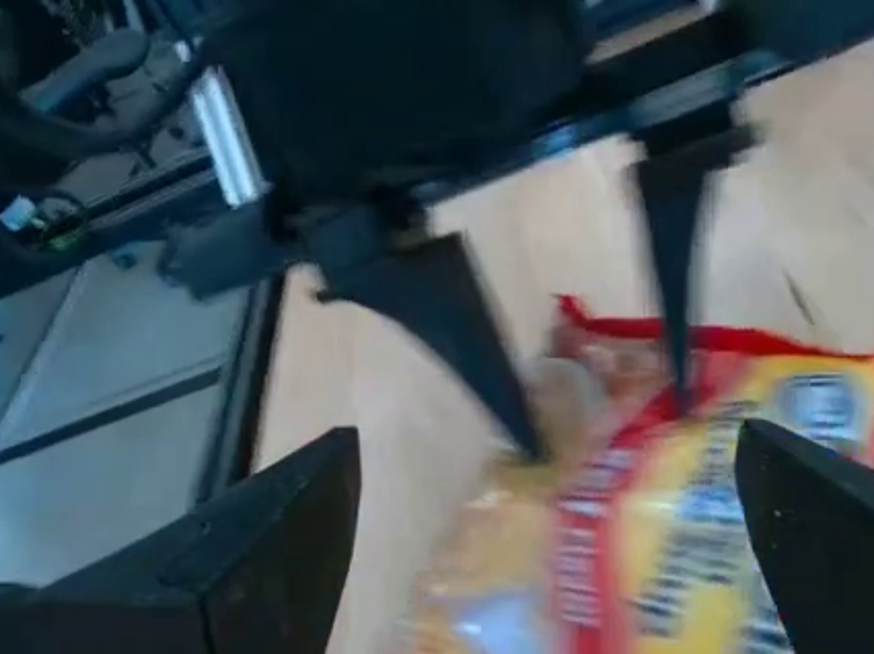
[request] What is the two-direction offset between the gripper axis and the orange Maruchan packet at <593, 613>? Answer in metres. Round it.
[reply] 0.02 right; 0.06 down
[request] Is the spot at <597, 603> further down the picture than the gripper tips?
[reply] yes
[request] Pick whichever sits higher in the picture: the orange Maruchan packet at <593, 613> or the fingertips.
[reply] the fingertips
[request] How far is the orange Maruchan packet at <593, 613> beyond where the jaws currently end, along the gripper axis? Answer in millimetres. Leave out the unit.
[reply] 35
